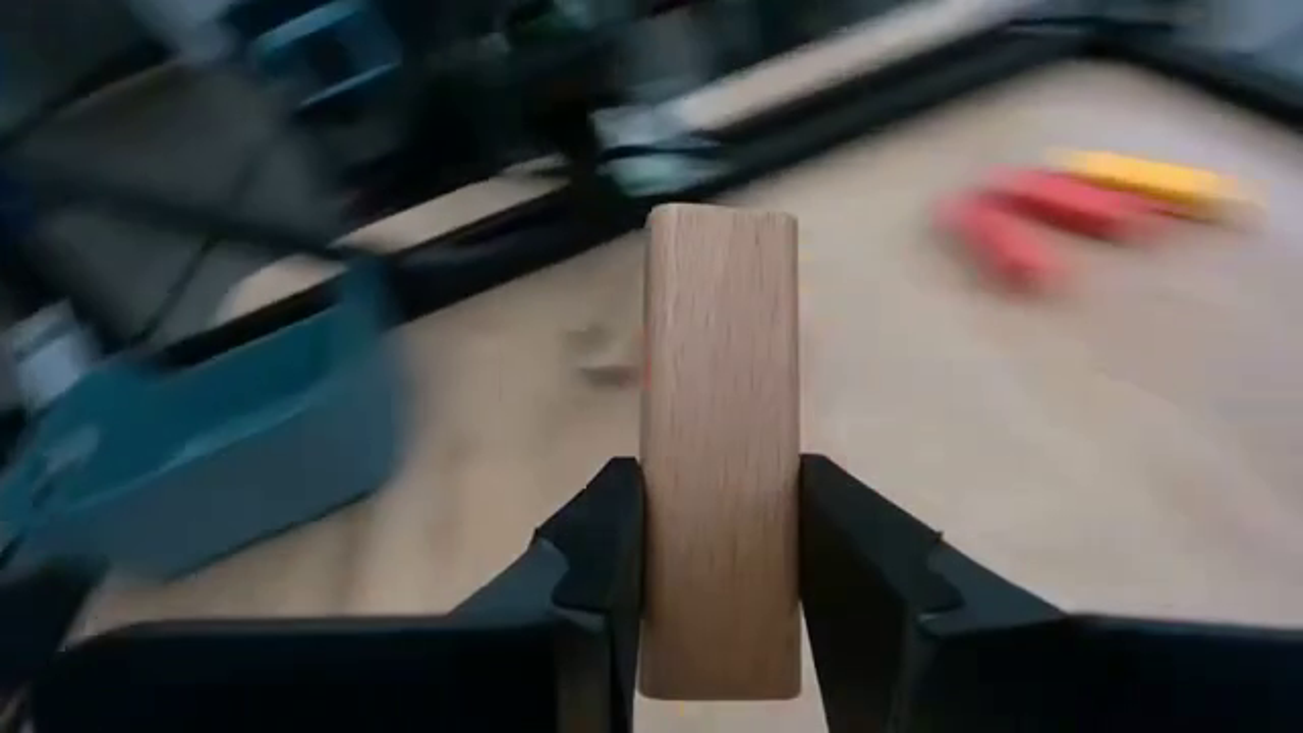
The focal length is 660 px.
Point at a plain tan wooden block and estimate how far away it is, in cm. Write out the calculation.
Location: (721, 393)
Edges: (642, 453), (797, 453)
Size in the image = 797 − 642 = 155 px
True size ≈ 2.3 cm
Distance from the camera = focal length × true size ÷ size in the image = 660 × 2.3 ÷ 155 = 9.8 cm
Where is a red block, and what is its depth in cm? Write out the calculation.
Location: (1055, 200)
Edges: (1063, 229), (1077, 180)
Size in the image = √((1077 − 1063)² + (229 − 180)²) = 51 px
True size ≈ 2.7 cm
Distance from the camera = focal length × true size ÷ size in the image = 660 × 2.7 ÷ 51 = 34.9 cm
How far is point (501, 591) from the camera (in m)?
0.06
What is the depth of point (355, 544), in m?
0.35
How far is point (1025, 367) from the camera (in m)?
0.30
